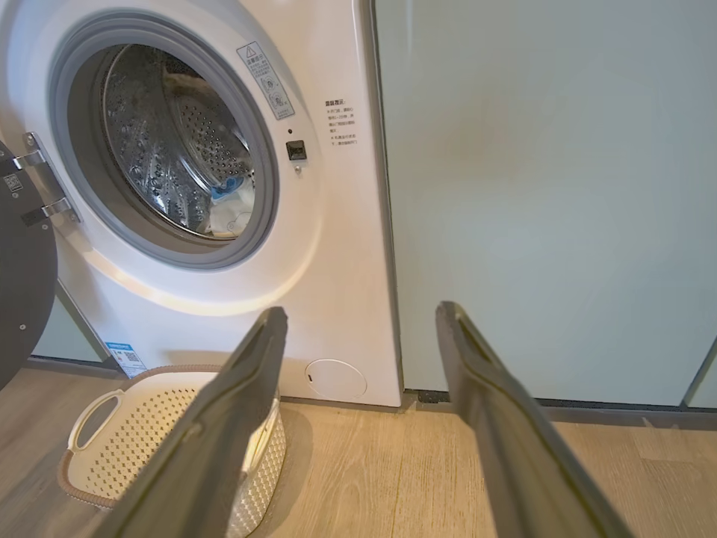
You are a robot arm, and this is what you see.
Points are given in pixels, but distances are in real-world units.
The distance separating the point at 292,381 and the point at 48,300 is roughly 15.8 in.
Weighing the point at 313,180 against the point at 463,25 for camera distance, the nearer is the point at 463,25.
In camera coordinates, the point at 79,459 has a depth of 20.3 in.
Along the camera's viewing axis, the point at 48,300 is 21.3 in out.
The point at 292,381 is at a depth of 26.2 in.
